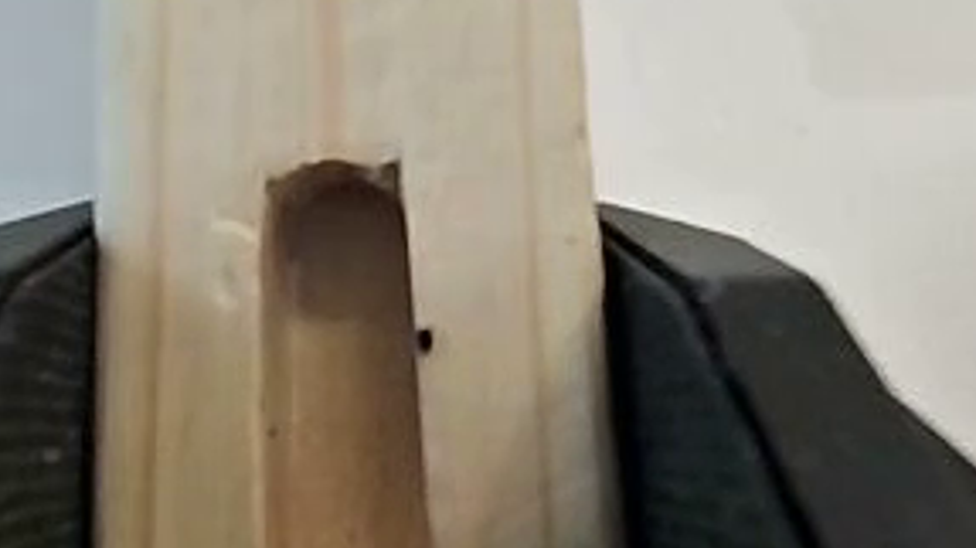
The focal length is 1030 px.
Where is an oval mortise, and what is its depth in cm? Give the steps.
Location: (348, 420)
Opposite edges: (265, 420), (421, 416)
Apparent span = √((421 − 265)² + (420 − 416)²) = 156 px
Real span ≈ 1.2 cm
Depth = focal length × real span / apparent span = 1030 × 1.2 / 156 = 7.9 cm
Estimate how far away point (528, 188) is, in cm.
8.1
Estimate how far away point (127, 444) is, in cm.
7.9
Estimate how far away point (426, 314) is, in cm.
7.9
